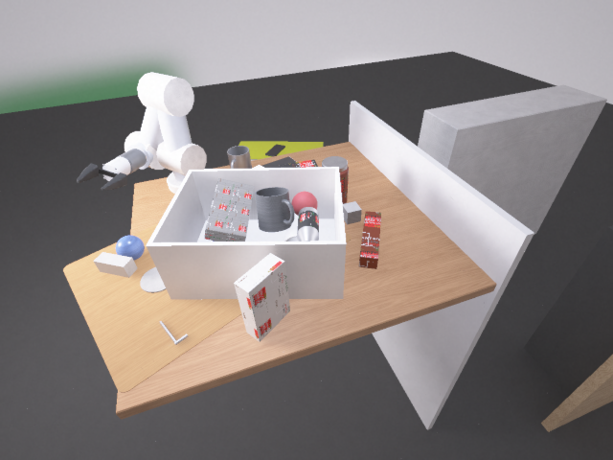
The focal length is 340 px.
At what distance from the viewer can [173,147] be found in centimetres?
104.2

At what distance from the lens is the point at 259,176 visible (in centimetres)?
90.5

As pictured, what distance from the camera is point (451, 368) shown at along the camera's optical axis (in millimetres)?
1062

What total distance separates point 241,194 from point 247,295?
1.090 feet

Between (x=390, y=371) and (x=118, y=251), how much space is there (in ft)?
4.062

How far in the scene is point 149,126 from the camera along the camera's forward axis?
1024mm

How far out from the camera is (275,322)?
714mm

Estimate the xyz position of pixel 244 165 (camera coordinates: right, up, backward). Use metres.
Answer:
(-0.216, 0.226, -1.177)

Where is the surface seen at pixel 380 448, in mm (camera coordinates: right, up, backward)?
(285, -841, -1296)

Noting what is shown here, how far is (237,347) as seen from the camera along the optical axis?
688 mm

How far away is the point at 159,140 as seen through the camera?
1.070 meters

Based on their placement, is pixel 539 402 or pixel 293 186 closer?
pixel 293 186

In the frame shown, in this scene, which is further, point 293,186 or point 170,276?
point 293,186

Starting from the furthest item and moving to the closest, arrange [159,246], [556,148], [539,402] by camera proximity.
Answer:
[556,148], [539,402], [159,246]

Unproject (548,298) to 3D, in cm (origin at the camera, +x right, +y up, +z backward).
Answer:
(129.2, -36.6, -180.3)

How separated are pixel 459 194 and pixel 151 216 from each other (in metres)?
0.881

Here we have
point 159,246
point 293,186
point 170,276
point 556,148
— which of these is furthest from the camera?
point 556,148

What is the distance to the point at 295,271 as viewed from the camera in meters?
0.715

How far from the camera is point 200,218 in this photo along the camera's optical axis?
962 millimetres

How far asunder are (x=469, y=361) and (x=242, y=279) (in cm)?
137.4

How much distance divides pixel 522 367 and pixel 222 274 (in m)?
1.495

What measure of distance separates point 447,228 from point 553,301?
4.360 feet
